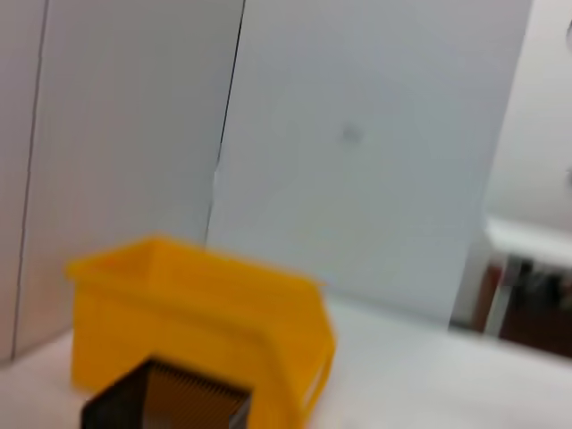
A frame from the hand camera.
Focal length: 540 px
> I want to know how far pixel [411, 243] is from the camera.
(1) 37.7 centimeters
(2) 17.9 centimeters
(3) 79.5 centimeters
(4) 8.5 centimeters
3
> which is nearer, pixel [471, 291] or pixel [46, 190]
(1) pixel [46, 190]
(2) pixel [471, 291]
1
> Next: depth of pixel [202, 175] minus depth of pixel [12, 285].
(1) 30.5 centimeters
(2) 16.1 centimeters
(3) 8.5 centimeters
1
